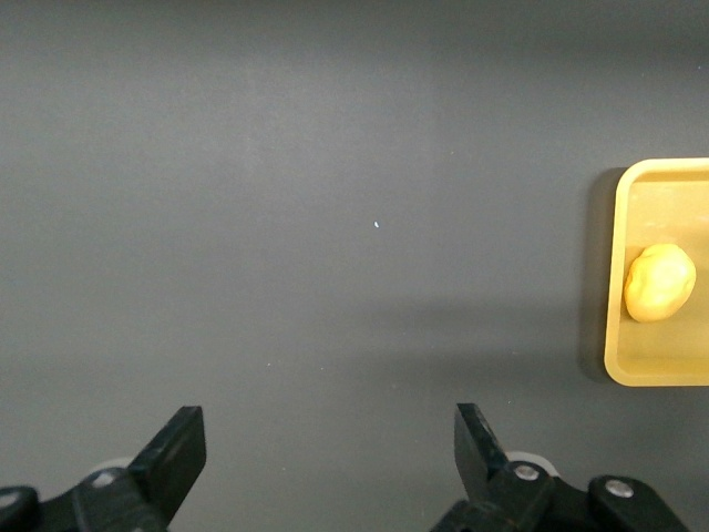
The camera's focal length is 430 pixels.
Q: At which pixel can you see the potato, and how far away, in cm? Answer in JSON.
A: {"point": [659, 283], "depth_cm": 46.1}
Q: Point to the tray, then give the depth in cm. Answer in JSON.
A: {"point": [665, 368], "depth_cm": 51.9}
